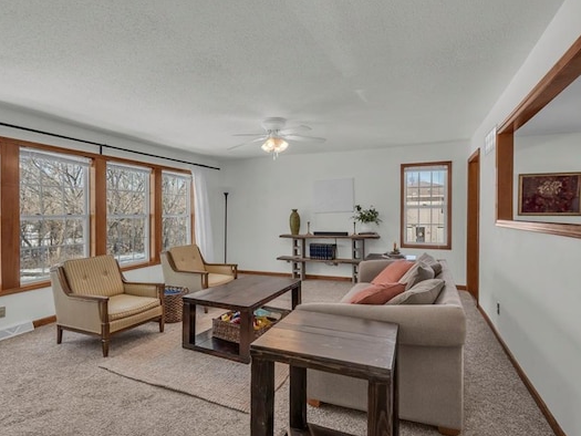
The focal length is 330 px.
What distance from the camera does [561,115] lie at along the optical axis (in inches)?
138

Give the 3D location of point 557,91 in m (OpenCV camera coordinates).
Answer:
(1.71, -0.81, 2.18)

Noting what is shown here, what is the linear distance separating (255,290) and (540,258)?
2.33 meters

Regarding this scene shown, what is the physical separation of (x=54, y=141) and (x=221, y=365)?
10.8ft

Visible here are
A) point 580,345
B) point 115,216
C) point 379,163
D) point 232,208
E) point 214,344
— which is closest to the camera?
point 580,345

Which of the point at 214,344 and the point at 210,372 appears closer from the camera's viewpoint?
the point at 210,372

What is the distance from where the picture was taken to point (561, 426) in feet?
6.19

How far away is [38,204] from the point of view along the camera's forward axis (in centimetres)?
382

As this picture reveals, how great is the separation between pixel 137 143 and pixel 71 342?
3.00 metres

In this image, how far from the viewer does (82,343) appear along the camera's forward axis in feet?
10.6

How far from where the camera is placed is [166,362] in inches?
110

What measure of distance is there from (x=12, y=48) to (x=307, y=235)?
4.71 metres

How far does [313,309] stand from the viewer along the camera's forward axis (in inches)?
81.1

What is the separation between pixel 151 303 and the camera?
3.39 meters

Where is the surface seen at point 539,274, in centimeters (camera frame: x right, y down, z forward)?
(164, 37, 225)

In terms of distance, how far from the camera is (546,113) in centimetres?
341

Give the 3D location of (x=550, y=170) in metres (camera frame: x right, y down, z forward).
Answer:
(3.19, -0.58, 4.18)

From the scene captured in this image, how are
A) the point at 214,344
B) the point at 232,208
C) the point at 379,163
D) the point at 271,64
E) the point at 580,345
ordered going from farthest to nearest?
the point at 232,208, the point at 379,163, the point at 214,344, the point at 271,64, the point at 580,345

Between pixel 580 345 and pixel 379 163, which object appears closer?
pixel 580 345

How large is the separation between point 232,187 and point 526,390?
5.75 metres

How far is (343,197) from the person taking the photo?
20.1 feet

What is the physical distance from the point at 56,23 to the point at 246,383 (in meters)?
2.65

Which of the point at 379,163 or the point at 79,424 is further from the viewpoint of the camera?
the point at 379,163
